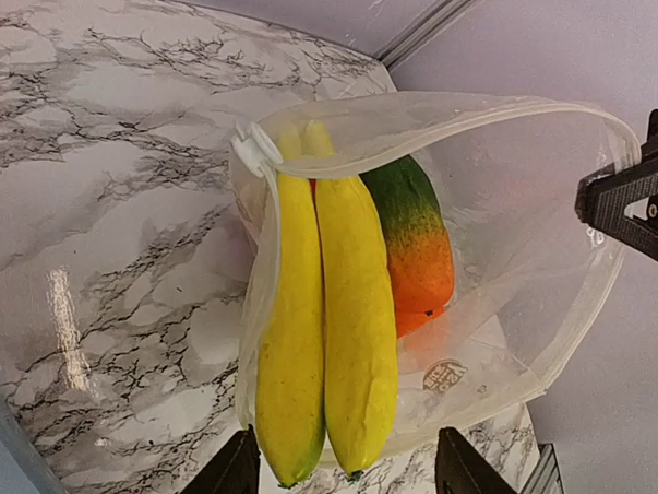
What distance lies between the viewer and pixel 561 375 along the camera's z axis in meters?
0.458

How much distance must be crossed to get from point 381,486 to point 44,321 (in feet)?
0.920

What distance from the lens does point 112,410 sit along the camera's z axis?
17.6 centimetres

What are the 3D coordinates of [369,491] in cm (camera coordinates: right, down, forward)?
(3.1, 19.9, 25.5)

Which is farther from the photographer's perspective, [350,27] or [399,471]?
[350,27]

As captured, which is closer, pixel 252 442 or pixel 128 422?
pixel 252 442

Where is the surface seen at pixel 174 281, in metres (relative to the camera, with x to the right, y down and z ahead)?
(-0.105, 0.023, 0.234)

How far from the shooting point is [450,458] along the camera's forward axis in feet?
0.246

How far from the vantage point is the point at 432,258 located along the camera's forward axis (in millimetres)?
216

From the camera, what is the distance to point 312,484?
0.231 m

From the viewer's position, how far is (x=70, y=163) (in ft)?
0.696

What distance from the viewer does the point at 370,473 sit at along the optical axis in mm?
262

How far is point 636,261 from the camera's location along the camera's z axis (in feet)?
1.218

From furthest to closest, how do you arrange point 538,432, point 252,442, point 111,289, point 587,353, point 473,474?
point 538,432, point 587,353, point 111,289, point 252,442, point 473,474

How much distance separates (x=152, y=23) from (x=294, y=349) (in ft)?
1.191

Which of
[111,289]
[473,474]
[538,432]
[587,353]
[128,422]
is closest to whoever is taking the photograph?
[473,474]

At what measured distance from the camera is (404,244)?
0.704 ft

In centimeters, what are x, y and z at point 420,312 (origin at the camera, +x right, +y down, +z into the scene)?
(5.5, 3.9, 21.4)

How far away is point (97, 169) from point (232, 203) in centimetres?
11.1

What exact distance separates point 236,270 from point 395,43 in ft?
1.683

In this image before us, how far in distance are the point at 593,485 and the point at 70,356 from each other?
2.351ft

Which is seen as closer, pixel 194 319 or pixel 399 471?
pixel 194 319

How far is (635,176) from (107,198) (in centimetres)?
29.2
